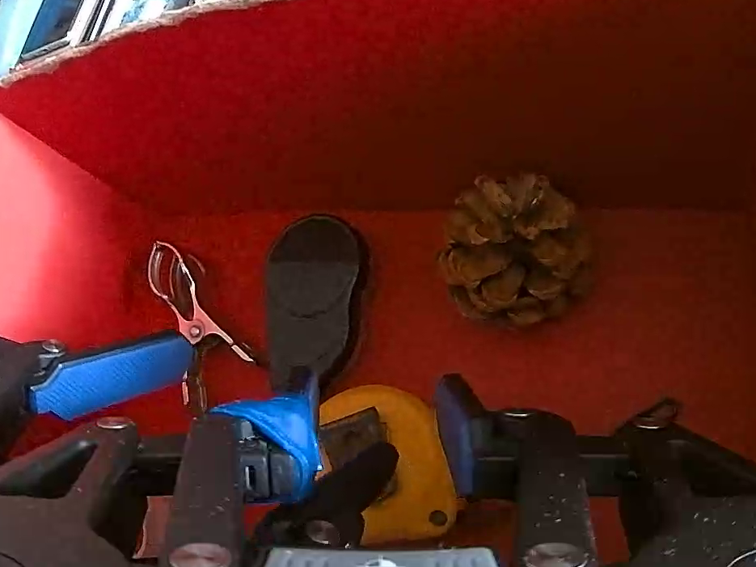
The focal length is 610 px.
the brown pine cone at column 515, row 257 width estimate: 49 millimeters
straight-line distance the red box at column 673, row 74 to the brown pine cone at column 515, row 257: 74 millimeters
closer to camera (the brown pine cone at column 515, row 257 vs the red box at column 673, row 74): the red box
